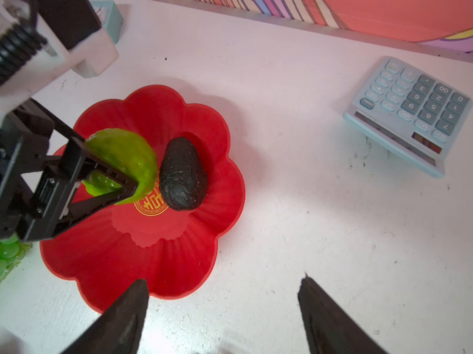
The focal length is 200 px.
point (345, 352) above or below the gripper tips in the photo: below
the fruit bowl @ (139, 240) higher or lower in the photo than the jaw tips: higher
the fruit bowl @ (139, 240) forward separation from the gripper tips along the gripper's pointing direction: 5.5 inches
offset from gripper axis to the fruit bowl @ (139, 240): left: 4.7 inches / down: 4.1 inches
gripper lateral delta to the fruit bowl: left: 4.7 inches
